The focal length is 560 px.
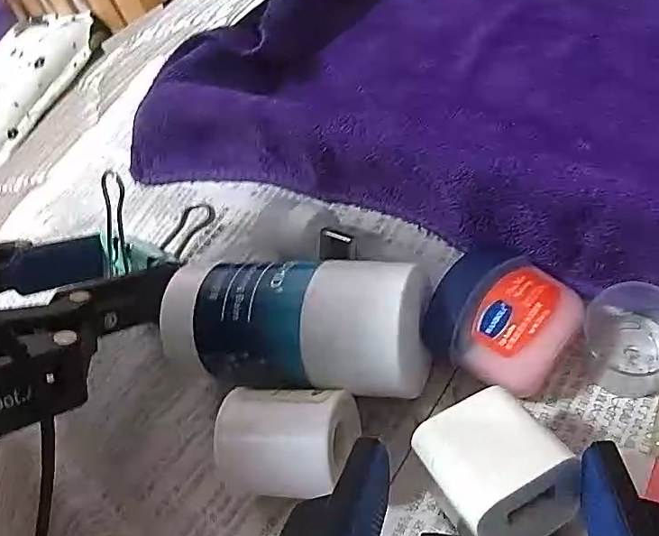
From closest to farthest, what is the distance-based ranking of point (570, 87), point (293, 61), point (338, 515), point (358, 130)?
point (338, 515), point (358, 130), point (570, 87), point (293, 61)

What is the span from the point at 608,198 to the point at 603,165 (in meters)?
0.05

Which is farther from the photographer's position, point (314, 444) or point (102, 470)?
point (102, 470)

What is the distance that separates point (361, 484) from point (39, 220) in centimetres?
26.2

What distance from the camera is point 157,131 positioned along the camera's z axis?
241 mm

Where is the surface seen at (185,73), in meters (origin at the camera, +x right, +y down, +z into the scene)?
(-0.069, -0.086, 0.236)

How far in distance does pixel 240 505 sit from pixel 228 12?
32.7cm

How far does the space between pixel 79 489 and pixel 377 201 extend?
14.3 centimetres

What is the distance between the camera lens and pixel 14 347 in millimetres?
126

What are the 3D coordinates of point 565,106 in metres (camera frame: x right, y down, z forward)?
(0.086, -0.063, 0.190)

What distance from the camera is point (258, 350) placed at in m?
0.14

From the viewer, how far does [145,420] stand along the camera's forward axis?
178mm

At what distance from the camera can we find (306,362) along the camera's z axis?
0.14 m

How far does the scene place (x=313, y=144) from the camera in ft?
0.61

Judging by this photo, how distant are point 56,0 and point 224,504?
1404mm

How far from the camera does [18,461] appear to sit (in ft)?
0.61

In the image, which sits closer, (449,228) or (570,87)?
(449,228)

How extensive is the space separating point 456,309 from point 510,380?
0.02 m

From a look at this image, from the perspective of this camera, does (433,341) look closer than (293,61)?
Yes

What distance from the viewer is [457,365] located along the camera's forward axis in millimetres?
141

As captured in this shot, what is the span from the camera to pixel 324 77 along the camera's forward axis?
252 mm

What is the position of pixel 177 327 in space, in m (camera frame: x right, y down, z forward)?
(-0.045, 0.016, 0.157)

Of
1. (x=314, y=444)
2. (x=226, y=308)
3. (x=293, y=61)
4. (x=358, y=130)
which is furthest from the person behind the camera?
(x=293, y=61)
